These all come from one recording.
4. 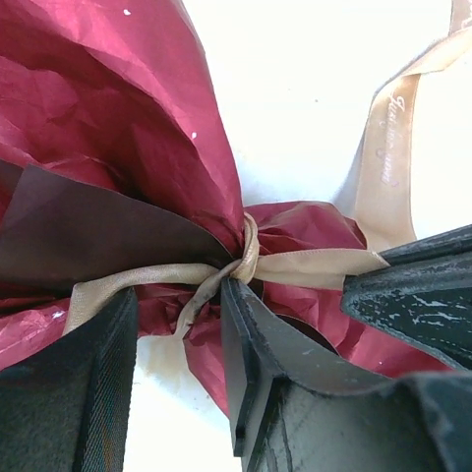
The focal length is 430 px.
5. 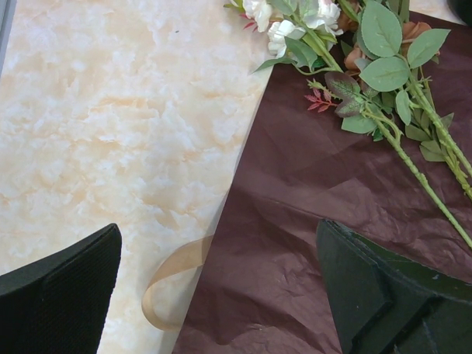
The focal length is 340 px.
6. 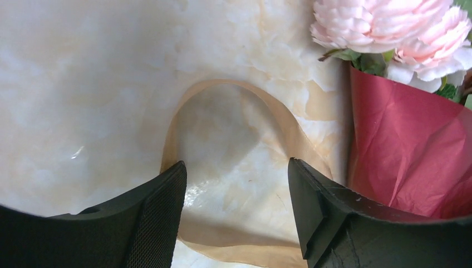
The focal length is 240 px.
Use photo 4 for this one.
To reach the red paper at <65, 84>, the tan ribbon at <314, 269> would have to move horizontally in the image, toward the left.
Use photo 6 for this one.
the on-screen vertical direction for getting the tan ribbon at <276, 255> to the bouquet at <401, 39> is up
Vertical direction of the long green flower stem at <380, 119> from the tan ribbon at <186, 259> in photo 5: up
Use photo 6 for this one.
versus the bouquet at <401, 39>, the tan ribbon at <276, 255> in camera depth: farther
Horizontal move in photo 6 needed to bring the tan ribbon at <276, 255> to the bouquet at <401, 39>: right.
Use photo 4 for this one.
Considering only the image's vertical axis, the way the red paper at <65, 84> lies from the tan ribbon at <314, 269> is up.
